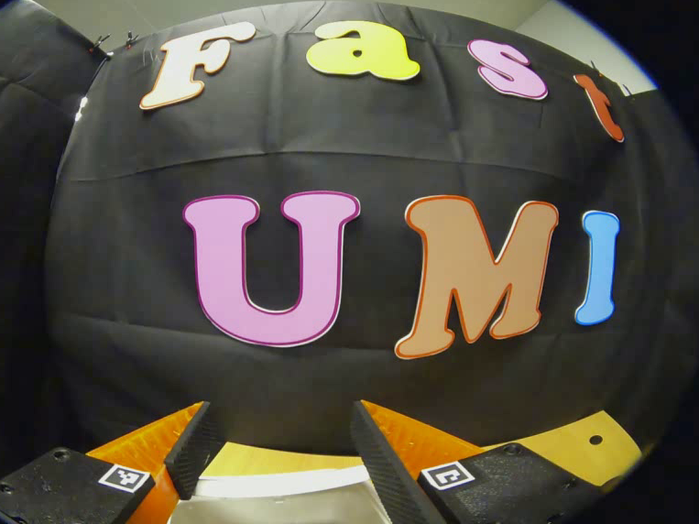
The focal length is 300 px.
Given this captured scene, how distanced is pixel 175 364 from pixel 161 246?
0.265m

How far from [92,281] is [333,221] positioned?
528 millimetres

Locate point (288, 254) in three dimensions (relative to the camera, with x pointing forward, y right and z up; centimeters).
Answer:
(45.0, -9.6, 1.4)

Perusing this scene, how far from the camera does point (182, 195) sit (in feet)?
1.446

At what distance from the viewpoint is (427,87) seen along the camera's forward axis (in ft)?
1.467

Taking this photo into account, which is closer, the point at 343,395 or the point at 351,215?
the point at 351,215

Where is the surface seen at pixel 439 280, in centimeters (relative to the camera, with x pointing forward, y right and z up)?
(43.8, 14.2, -3.2)

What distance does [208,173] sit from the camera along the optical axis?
43.9 centimetres

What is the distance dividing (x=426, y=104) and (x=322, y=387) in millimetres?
613

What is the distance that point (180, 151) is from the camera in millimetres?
437

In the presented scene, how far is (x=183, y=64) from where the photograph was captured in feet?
1.441

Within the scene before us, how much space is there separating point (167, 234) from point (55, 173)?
43.6 cm

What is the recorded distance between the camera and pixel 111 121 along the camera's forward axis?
1.412 ft

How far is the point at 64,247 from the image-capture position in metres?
0.420

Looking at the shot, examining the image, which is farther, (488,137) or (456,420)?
(456,420)

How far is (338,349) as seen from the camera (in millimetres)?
469

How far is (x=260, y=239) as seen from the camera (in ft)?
1.470

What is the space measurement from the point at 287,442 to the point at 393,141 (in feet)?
2.300

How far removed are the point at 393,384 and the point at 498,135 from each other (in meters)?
0.552

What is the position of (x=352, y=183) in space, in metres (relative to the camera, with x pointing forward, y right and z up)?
(0.439, 0.008, 0.138)
